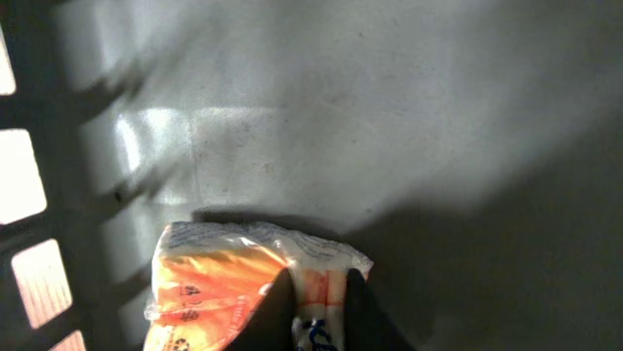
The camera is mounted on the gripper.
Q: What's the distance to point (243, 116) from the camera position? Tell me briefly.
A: Somewhere near 4.0 in.
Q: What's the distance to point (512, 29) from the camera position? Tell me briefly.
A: Somewhere near 3.3 in.
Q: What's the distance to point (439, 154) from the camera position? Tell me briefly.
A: Somewhere near 3.7 in.
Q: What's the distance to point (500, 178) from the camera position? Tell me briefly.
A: Somewhere near 3.7 in.
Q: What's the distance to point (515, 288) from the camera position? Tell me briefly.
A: Somewhere near 4.0 in.
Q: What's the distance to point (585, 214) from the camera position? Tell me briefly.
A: Somewhere near 3.6 in.
